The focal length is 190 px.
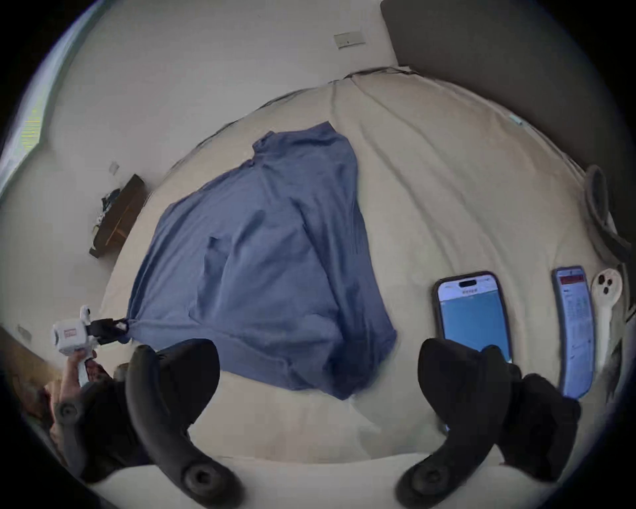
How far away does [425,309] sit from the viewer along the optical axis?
0.156m

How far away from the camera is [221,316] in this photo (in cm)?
22.7

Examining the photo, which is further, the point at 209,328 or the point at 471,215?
the point at 209,328

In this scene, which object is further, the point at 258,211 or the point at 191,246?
the point at 191,246

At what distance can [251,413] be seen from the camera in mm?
154

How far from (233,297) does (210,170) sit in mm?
573

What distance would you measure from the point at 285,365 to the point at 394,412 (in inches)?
4.55

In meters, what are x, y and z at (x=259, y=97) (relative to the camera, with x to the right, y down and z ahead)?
(-0.377, -1.019, 0.903)

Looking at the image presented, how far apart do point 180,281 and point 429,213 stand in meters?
0.430

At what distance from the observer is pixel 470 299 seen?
13.5 cm

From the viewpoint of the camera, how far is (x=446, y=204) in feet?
0.643

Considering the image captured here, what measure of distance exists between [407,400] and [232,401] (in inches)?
7.59

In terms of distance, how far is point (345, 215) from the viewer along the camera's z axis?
0.237m

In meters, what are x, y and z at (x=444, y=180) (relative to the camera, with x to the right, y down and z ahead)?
(0.177, -0.104, 0.212)

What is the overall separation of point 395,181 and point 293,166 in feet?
0.676

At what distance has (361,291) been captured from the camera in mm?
187

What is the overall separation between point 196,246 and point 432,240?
40.6 cm

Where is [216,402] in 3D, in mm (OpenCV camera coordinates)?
(-129, 187, 169)

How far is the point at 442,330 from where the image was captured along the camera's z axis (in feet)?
0.442

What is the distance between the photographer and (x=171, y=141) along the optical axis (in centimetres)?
100.4

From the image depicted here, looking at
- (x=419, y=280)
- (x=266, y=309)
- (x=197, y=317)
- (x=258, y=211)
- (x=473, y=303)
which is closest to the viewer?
(x=473, y=303)

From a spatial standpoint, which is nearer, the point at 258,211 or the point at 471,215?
the point at 471,215

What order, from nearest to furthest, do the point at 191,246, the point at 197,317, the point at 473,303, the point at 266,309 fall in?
the point at 473,303 < the point at 266,309 < the point at 197,317 < the point at 191,246
